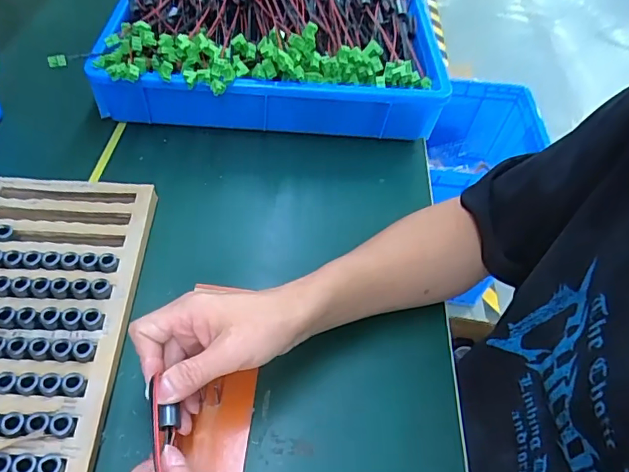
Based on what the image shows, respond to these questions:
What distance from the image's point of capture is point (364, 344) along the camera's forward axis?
1.420ft

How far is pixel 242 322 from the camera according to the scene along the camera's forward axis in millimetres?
339

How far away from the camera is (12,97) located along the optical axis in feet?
1.897

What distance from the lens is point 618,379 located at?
27.0cm

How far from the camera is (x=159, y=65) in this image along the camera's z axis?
555 mm

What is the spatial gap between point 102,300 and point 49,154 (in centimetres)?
30.3

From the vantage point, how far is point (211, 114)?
23.30 inches

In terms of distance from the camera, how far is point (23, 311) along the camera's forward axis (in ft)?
1.236

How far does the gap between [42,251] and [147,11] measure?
370mm

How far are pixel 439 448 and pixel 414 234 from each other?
183 mm

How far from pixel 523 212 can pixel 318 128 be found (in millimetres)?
294

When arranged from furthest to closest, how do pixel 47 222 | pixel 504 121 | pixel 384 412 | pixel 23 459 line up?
1. pixel 504 121
2. pixel 47 222
3. pixel 384 412
4. pixel 23 459

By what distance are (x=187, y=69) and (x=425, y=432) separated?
1.492ft

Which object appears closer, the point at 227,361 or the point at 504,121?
the point at 227,361

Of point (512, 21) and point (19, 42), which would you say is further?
point (512, 21)

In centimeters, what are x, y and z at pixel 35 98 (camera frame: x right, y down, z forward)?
(-34.8, -16.9, 57.8)

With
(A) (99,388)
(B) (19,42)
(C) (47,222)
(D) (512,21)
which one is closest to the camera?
(A) (99,388)

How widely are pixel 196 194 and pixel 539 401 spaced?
1.295ft

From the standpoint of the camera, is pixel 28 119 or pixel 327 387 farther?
pixel 28 119

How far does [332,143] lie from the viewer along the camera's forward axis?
2.059ft

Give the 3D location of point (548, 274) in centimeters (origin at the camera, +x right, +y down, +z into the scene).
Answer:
(16.5, 3.0, 36.7)

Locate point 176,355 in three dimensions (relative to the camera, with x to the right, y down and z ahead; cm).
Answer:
(-10.6, 9.1, 34.8)

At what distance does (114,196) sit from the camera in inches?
19.48
